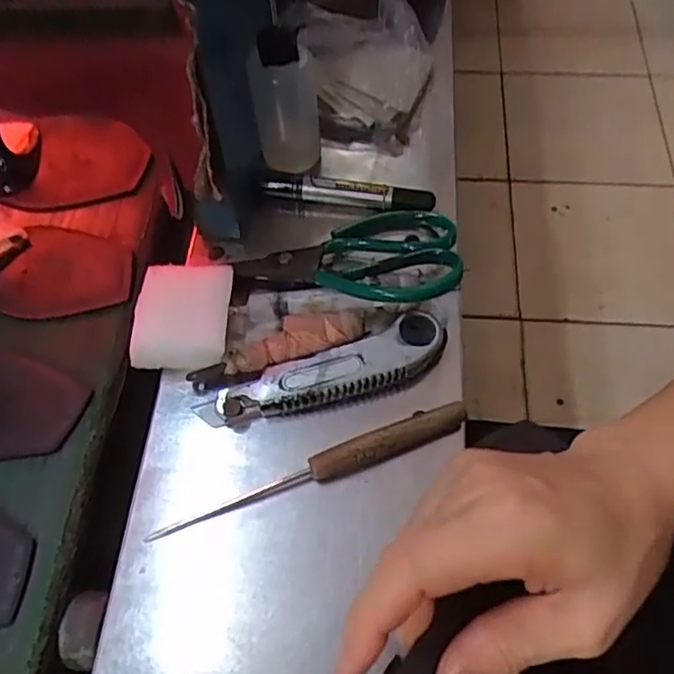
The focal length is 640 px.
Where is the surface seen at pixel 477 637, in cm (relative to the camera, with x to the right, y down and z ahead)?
(5.1, 10.8, 23.1)

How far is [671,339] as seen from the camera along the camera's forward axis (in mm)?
1332

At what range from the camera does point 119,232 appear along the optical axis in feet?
1.71

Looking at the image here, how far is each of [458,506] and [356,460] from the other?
153 mm

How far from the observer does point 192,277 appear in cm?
42.9

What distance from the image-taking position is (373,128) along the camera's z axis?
548mm

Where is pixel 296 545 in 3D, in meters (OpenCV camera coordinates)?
(-0.023, 0.120, 0.369)

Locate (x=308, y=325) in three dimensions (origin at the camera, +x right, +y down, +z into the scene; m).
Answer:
(-0.018, -0.007, 0.412)

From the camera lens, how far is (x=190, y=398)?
1.365 feet

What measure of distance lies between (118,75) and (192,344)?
0.16m

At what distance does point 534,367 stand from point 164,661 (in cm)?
115.4

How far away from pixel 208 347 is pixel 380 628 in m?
0.23

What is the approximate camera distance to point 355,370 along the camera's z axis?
1.319 ft

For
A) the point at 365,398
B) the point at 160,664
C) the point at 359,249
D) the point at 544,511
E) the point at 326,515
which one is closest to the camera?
the point at 544,511

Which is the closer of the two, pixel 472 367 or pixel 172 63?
pixel 172 63

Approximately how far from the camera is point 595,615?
226mm

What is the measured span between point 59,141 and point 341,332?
1.081ft

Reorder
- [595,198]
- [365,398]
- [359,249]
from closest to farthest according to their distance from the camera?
[365,398], [359,249], [595,198]

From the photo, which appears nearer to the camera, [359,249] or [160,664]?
[160,664]

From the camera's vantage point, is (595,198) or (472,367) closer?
(472,367)

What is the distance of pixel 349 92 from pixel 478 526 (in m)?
0.43

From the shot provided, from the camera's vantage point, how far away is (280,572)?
1.183 ft

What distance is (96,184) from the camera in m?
0.55
